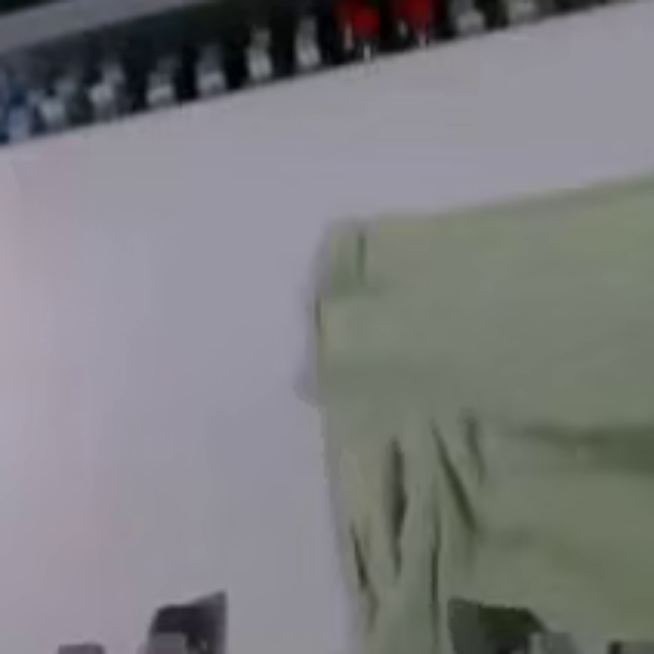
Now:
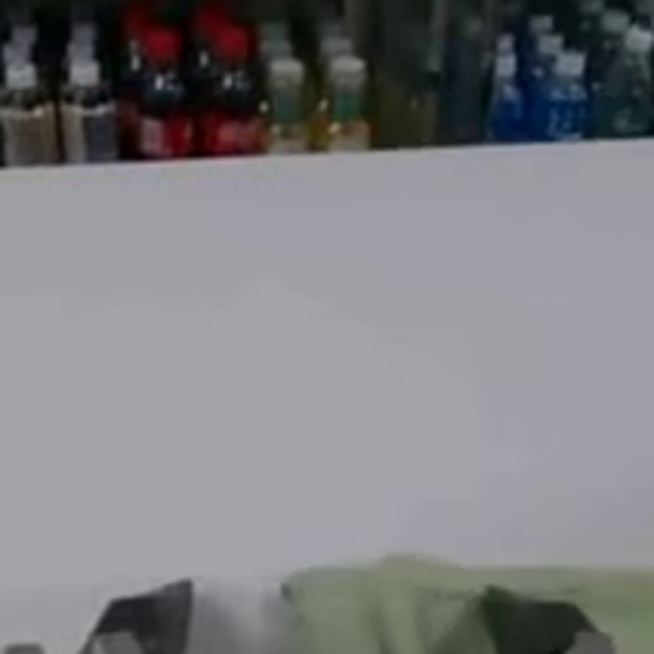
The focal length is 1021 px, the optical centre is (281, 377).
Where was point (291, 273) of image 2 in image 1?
[365, 114]
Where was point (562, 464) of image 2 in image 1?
[485, 170]
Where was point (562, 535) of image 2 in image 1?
[472, 197]
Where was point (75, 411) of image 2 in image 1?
[240, 190]
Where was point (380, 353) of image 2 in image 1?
[403, 140]
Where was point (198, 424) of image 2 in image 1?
[300, 184]
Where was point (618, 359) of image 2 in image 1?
[541, 121]
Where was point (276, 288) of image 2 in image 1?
[354, 122]
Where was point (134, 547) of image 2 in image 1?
[261, 232]
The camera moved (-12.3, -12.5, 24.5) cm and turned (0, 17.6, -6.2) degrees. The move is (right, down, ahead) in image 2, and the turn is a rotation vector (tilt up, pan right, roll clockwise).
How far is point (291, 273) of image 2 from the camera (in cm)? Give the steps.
Same point in image 1: (365, 114)
Lens distortion: small
Without the rotation = (365, 114) rotated by (0, -17.6, 6.2) degrees = (77, 103)
Parallax in x = 77 - 291 = -214 px
Pixels from centre = 77 - 281 = -204 px
Depth = (focal length · move right - pixels from centre · move ahead) / parallax = (1021 · (-12.3) - (-204) · 24.5) / (-214) = (-12558.3 - (-4998)) / (-214) = -7560.3 / (-214) = 35.3 cm
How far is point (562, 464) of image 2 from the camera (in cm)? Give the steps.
Same point in image 1: (485, 170)
Lens distortion: small
Without the rotation = (485, 170) rotated by (0, -17.6, 6.2) degrees = (190, 179)
Parallax in x = 190 - 562 = -372 px
Pixels from centre = 190 - 281 = -91 px
Depth = (focal length · move right - pixels from centre · move ahead) / parallax = (1021 · (-12.3) - (-91) · 24.5) / (-372) = (-12558.3 - (-2229.5)) / (-372) = -10328.8 / (-372) = 27.8 cm
